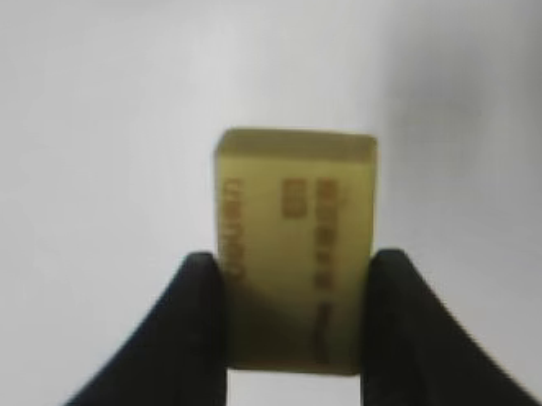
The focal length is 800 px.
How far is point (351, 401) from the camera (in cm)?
20.5
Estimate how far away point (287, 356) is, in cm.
11.7
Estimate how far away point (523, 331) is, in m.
0.193
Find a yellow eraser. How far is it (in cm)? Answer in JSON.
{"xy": [298, 244], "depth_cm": 10.8}
